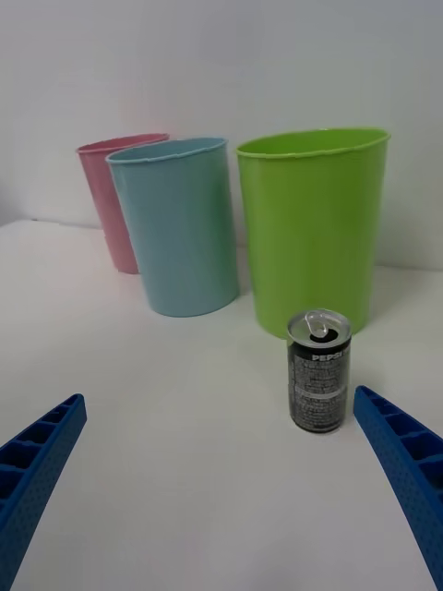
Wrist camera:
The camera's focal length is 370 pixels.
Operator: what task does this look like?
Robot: Probably sorting trash into colored bins
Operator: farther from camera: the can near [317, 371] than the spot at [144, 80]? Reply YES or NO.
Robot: NO.
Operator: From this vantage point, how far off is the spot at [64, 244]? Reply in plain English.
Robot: The camera is 87.3 cm from the spot at [64, 244].
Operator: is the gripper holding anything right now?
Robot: No, there's nothing between the jaws.
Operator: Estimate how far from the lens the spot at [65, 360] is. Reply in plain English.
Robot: Roughly 46.7 cm from the viewpoint.
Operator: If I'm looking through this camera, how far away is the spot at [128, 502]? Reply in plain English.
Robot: Approximately 29.1 cm.
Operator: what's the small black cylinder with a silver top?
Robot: A Pepsi can
